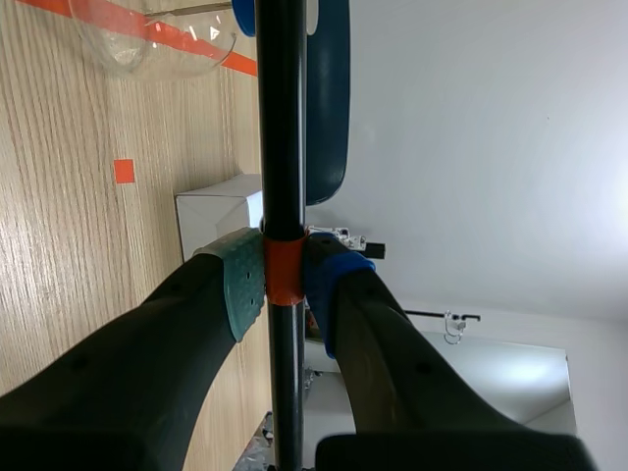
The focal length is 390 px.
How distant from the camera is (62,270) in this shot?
0.257m

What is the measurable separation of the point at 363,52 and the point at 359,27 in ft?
0.292

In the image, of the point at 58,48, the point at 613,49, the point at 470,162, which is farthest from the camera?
the point at 470,162

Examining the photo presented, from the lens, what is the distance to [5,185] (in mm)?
218

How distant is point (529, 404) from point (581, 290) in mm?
972

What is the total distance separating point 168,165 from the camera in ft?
1.165

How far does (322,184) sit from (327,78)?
19.1 centimetres

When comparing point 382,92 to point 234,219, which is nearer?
point 234,219

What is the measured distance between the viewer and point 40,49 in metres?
0.232

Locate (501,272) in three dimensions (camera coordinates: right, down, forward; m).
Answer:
(0.975, 0.209, 2.052)

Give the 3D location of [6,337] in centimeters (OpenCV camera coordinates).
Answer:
(-18.7, 6.2, 22.5)

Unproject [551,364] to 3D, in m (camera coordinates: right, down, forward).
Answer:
(1.401, 0.794, 2.294)

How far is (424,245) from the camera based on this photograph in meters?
2.059

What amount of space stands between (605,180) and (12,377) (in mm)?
1990

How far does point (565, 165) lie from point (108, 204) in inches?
70.44

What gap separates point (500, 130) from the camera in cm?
156.4

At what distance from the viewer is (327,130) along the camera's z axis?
709 millimetres

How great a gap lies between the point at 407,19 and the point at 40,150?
57.32 inches

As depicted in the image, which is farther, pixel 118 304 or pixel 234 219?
pixel 234 219

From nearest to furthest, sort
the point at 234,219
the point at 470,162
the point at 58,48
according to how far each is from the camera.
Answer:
the point at 58,48 → the point at 234,219 → the point at 470,162

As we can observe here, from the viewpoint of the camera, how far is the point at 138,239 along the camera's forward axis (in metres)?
0.325

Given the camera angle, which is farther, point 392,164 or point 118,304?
point 392,164

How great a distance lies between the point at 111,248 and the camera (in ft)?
0.975
